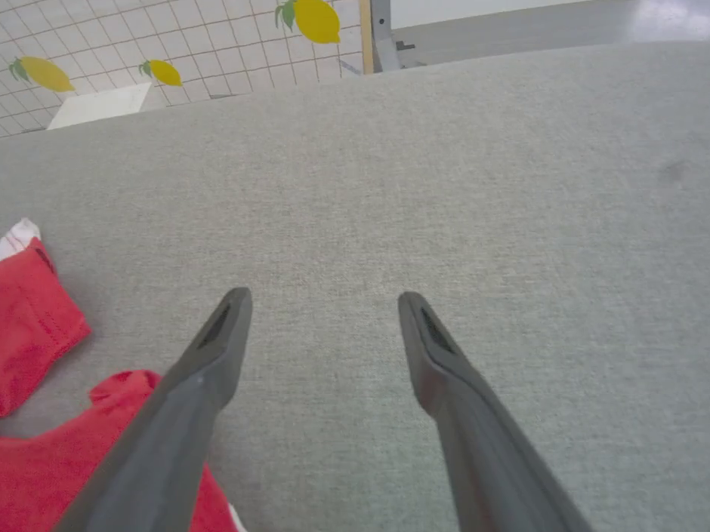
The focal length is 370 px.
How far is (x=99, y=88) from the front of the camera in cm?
74.8

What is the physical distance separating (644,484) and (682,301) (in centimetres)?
8.3

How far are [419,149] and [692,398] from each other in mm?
176

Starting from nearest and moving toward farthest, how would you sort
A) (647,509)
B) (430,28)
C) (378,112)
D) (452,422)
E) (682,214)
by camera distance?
(452,422) < (647,509) < (682,214) < (378,112) < (430,28)

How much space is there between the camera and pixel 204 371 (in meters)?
0.074

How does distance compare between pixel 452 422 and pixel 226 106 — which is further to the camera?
pixel 226 106

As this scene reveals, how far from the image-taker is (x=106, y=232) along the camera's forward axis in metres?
0.218

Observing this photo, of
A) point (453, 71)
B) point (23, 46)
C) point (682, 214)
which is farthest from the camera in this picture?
point (23, 46)

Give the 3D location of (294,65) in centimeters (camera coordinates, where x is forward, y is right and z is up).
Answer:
(76.0, -12.6, 41.8)

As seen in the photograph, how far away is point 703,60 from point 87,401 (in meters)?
0.457

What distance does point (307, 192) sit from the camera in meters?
0.224

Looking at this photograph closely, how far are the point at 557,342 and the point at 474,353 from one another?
3.5cm

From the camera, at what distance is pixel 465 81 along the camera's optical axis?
0.287m

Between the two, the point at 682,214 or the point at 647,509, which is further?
the point at 682,214

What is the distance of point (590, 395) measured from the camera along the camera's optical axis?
0.513 ft

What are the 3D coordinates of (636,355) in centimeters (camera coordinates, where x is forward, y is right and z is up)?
(16.4, 11.5, -3.7)

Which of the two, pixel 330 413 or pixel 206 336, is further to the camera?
pixel 330 413

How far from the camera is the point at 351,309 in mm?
179

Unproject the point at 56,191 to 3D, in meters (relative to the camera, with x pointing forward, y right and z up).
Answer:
(0.249, -0.220, 0.056)

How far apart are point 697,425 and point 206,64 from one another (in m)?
0.875

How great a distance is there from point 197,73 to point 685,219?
836 millimetres

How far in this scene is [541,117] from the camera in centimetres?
25.3

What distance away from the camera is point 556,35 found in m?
0.937
